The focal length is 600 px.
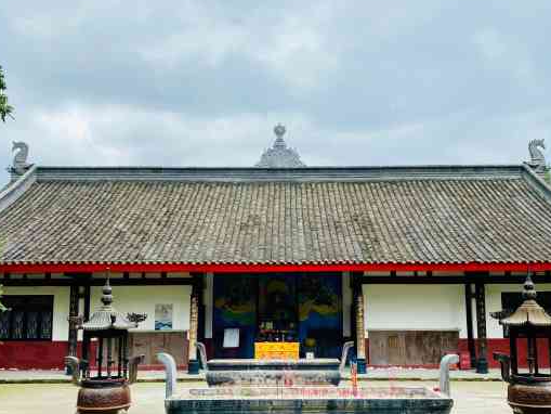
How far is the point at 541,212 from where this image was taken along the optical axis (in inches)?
720

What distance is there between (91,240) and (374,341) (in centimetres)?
826

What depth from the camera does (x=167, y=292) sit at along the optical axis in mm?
16662

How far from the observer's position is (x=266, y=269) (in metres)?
15.4

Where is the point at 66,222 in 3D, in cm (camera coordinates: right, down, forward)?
(-622, 47, 1805)

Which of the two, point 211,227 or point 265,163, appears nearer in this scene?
point 211,227

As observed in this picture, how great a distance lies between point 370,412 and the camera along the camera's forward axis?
605 centimetres

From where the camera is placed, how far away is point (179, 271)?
1559 centimetres

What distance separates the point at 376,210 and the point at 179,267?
6745 mm

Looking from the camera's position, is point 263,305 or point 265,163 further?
point 265,163

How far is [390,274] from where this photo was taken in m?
16.5

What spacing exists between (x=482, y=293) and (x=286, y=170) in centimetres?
820

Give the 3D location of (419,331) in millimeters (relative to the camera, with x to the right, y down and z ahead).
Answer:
(3905, 3362, 16286)

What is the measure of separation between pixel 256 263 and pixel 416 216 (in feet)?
19.0

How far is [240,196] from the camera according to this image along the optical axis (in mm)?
20178

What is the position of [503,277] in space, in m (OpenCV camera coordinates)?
(6.16, 1.91, 16.19)

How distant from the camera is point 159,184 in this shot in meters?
21.1

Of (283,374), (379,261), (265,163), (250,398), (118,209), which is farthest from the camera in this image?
(265,163)

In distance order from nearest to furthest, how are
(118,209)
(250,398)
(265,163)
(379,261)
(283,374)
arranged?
(250,398)
(283,374)
(379,261)
(118,209)
(265,163)

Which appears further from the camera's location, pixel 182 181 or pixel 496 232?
pixel 182 181

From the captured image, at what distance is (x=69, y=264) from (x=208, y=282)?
4002 mm

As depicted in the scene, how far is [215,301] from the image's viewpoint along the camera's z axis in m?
17.5

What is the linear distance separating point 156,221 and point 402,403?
43.3 feet
